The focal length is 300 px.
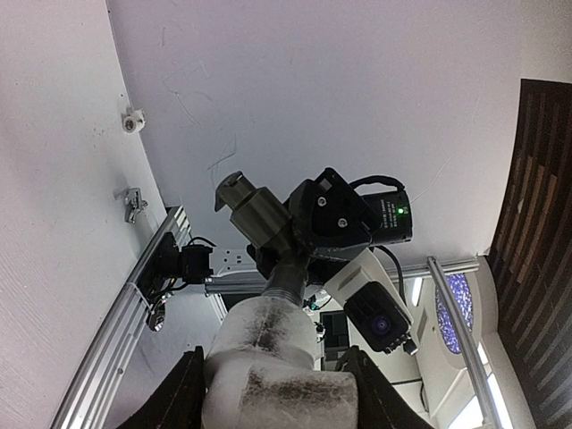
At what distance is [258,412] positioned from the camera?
0.213 ft

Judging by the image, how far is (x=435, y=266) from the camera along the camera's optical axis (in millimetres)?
828

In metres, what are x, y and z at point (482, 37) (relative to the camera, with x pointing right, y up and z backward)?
(0.463, 0.391, -0.507)

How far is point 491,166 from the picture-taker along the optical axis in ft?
2.204

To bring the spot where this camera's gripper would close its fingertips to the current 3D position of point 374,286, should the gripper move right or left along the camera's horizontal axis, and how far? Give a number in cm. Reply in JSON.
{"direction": "right", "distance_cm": 7.3}

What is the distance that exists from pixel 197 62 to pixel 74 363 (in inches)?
25.51

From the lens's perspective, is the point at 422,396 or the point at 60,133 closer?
the point at 60,133

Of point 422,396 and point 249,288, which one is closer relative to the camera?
point 249,288

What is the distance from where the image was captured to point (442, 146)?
66.3cm

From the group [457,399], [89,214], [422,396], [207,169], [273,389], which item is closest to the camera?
[273,389]

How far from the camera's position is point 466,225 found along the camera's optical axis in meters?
0.778

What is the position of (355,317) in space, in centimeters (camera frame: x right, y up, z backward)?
(5.9, -8.3, -21.9)

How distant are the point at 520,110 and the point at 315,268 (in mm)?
2449

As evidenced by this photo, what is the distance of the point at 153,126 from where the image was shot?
2.277 ft

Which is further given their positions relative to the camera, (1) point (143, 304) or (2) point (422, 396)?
(2) point (422, 396)

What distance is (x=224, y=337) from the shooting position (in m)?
0.092

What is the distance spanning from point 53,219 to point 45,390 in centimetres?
26.8

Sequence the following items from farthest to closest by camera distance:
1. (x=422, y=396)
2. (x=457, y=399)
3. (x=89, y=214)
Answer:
(x=422, y=396) > (x=457, y=399) > (x=89, y=214)

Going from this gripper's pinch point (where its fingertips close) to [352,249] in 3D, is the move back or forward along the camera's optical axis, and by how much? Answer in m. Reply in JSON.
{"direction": "forward", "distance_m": 0.111}

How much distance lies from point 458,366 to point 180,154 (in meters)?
3.676

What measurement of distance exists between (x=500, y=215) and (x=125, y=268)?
109.97 inches

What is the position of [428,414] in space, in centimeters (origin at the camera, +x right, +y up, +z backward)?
(239.1, -326.7, -368.1)

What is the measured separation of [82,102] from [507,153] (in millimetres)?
997

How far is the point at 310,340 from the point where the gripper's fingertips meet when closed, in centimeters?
1.4

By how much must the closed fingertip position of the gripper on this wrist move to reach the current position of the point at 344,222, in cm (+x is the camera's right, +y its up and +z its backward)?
(4.7, 4.2, -12.2)

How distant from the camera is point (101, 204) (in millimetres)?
522

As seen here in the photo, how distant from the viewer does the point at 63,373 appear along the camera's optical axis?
34.9 centimetres
